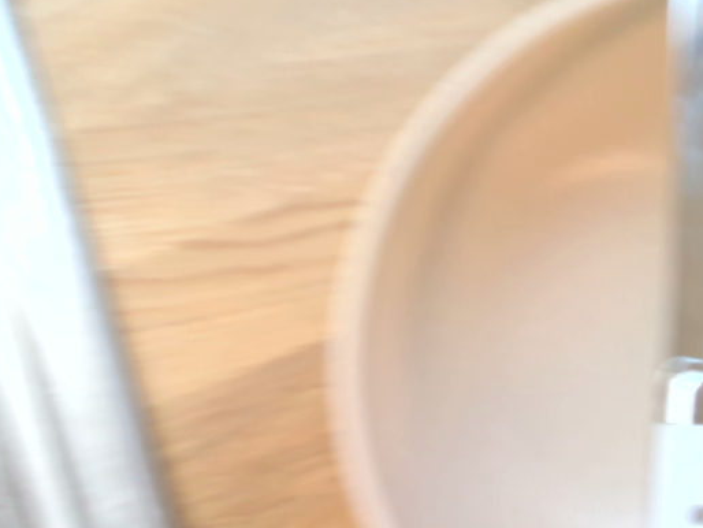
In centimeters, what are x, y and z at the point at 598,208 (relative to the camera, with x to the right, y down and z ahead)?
(9.1, -2.1, 30.8)

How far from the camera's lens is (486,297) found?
30.2 centimetres

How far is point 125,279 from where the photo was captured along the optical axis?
315 mm

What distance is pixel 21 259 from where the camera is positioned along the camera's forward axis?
310mm

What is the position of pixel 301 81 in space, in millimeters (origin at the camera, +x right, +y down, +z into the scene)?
(-20, -72, 326)

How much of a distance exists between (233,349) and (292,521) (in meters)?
0.067

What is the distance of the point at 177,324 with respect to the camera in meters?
0.314

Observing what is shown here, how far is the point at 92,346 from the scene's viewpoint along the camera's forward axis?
0.307 meters

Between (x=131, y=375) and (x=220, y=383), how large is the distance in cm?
3.3

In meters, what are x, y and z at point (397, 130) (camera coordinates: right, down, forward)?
(0.018, -0.053, 0.327)

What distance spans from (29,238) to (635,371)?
229 mm

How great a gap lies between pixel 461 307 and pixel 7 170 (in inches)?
6.97

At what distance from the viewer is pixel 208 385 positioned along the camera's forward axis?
31.2 cm

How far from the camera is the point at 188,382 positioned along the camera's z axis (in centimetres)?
31.2

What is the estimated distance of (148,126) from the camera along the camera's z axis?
32.2 centimetres

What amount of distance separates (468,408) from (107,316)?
0.137 metres

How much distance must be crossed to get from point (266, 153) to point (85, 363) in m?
0.104

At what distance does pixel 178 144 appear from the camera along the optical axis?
0.322 m
